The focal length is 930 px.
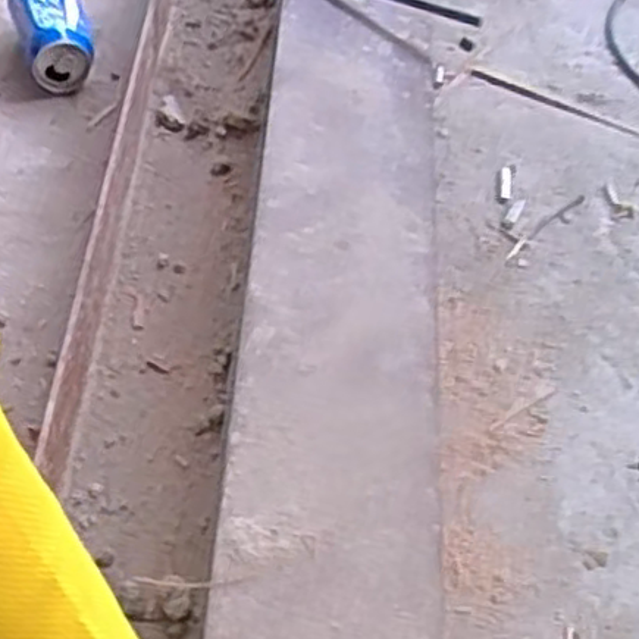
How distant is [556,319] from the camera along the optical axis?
29.77 inches

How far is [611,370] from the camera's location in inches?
28.59

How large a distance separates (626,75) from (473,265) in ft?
1.042

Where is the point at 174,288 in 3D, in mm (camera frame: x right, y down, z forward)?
(-110, -23, 700)

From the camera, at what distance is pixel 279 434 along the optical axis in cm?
50.9

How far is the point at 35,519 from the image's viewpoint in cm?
21.9

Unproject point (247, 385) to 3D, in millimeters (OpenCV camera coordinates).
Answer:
(-41, 38, 528)

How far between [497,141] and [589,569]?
16.71 inches

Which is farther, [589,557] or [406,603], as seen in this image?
[589,557]

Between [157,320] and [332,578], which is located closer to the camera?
[332,578]

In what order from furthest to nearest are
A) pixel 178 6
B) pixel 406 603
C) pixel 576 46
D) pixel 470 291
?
pixel 576 46, pixel 178 6, pixel 470 291, pixel 406 603

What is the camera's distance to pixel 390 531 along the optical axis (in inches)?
18.93

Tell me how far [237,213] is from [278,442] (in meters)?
0.290

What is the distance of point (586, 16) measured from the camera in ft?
3.362

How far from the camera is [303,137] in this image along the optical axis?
0.658 metres

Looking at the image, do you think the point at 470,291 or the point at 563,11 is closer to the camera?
the point at 470,291

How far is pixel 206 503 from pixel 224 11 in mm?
523

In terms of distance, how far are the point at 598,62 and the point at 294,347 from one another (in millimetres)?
588

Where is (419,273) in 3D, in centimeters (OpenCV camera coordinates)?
(6.3, -2.8, 59.2)

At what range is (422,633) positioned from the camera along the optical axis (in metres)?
0.447

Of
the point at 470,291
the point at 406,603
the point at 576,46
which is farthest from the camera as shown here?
the point at 576,46

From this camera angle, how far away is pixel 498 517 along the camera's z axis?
642mm

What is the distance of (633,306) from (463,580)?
29.1 centimetres
